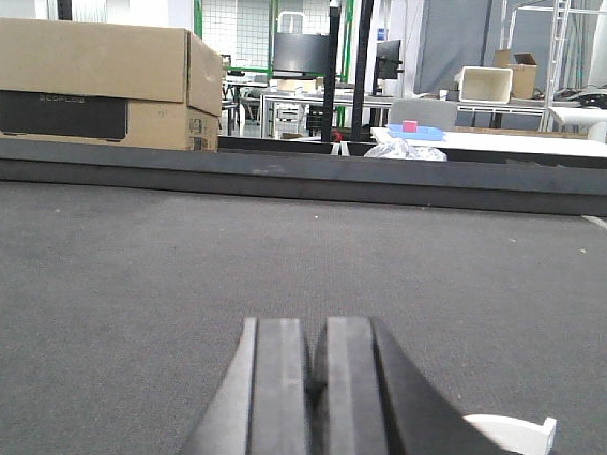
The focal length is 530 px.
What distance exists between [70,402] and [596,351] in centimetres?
44.7

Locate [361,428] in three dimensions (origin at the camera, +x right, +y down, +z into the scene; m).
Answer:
(0.009, 0.030, 0.080)

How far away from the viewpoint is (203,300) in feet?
1.81

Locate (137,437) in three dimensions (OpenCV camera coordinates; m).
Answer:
(-0.107, 0.136, 0.350)

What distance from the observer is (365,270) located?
64.8cm

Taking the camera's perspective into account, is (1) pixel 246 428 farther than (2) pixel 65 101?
No

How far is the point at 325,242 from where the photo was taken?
74.2 cm

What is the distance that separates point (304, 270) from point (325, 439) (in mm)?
562

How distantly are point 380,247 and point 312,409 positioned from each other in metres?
0.65

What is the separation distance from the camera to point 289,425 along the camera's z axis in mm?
81

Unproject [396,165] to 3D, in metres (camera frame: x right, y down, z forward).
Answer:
(0.167, -0.112, 0.942)

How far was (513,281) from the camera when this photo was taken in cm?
64.1

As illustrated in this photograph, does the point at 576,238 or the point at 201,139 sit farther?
the point at 201,139

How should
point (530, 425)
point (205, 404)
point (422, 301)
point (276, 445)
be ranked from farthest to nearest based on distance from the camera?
1. point (422, 301)
2. point (205, 404)
3. point (530, 425)
4. point (276, 445)

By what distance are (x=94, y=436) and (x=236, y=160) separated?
66.6 centimetres

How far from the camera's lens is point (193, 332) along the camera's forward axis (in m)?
0.49

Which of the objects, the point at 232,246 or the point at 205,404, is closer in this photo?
the point at 205,404

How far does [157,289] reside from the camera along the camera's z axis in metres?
0.57

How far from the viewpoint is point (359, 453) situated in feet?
0.25

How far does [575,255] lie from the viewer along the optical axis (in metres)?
0.74

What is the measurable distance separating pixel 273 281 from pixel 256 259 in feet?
0.24

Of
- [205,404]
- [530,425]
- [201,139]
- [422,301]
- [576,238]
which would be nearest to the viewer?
[530,425]

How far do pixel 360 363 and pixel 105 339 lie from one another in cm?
42.3
